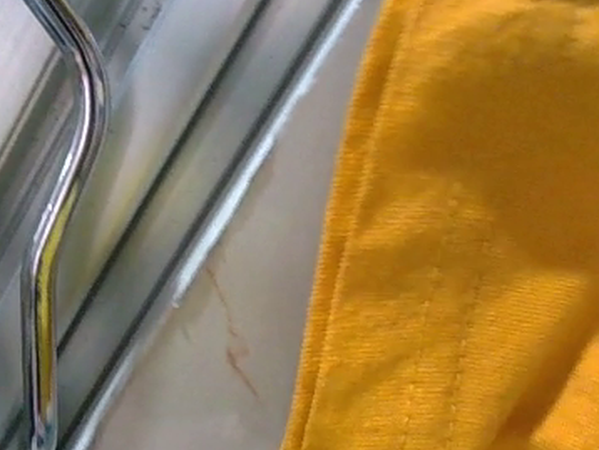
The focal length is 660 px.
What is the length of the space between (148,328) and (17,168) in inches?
1.17

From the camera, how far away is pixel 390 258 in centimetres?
9.7

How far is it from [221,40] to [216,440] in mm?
63

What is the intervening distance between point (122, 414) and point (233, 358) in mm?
20

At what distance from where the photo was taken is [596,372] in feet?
0.345

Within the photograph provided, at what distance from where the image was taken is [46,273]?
0.316ft

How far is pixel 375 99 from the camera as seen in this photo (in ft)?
0.309

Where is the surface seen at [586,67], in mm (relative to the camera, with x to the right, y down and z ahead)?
(39, -21, 91)

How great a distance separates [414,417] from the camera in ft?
0.324

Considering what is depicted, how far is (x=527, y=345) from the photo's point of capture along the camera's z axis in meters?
0.102

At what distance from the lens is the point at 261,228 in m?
0.100

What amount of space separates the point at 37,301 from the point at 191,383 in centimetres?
2.7

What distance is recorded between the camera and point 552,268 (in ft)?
0.333

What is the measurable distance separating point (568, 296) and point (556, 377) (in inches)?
0.55

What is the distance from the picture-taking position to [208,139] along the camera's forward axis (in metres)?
0.096

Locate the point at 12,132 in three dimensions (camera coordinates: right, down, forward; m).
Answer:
(-0.039, -0.012, 0.091)

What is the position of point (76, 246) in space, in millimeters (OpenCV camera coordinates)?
(-33, 3, 97)
